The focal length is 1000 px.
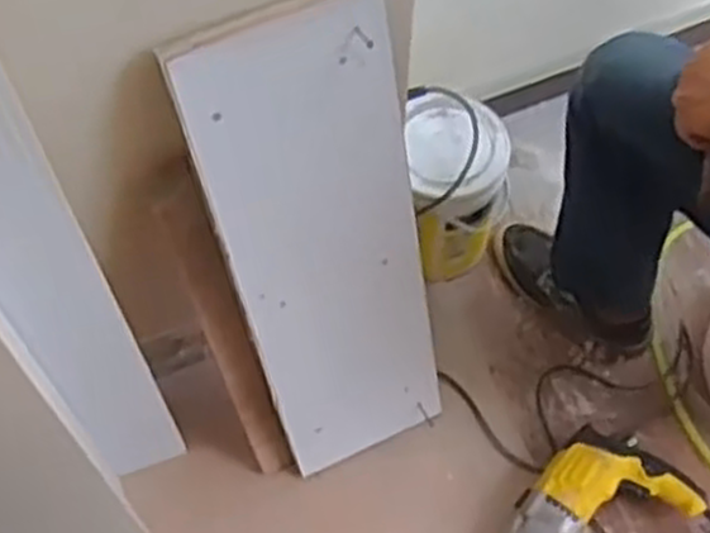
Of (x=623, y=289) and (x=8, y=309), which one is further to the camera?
(x=623, y=289)

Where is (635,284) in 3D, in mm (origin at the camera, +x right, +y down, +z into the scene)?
(354, 24, 1263)

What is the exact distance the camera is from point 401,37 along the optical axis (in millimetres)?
970

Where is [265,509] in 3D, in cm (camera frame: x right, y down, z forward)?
(-11.8, 32.0, 128.9)

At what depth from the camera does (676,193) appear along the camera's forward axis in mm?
1109

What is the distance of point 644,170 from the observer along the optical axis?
1104 millimetres

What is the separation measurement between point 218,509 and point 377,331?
0.33 metres

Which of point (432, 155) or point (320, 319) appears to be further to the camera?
point (432, 155)

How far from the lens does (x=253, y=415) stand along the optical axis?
4.040 ft

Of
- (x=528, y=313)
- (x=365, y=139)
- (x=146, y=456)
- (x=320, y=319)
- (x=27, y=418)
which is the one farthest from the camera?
(x=528, y=313)

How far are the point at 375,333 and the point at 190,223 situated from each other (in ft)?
0.94

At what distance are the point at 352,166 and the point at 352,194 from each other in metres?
0.03

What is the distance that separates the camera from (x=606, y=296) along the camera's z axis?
1289 mm

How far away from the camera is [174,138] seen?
0.94 metres

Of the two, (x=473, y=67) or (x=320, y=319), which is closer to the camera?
(x=320, y=319)

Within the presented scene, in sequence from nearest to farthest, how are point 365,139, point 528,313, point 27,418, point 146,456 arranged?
point 27,418, point 365,139, point 146,456, point 528,313

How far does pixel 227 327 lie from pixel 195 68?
0.33 metres

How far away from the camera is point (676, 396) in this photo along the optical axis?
54.31 inches

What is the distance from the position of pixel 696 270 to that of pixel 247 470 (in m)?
0.73

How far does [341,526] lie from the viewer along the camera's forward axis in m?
1.28

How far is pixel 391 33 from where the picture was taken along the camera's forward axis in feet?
3.13

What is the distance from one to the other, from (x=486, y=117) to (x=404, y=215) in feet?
0.98

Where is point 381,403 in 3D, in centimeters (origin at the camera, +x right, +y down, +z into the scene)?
(3.4, 17.7, 127.7)
